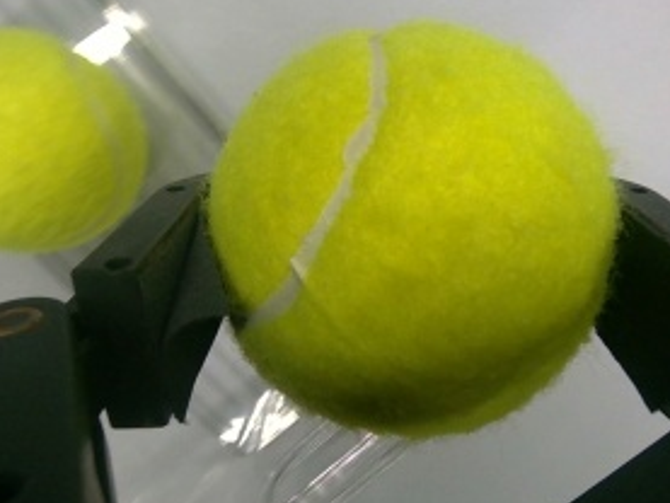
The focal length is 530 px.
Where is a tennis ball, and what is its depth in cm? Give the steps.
Pixel: (13, 129)
Opposite edges: (12, 30), (12, 247)
Size in pixels = 247 − 30 = 217 px
True size ≈ 5.7 cm
Distance = focal length × true size ÷ size in pixels = 530 × 5.7 ÷ 217 = 13.9 cm
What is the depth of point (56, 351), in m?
0.07
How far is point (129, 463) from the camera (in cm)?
21.9
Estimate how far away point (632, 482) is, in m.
0.24
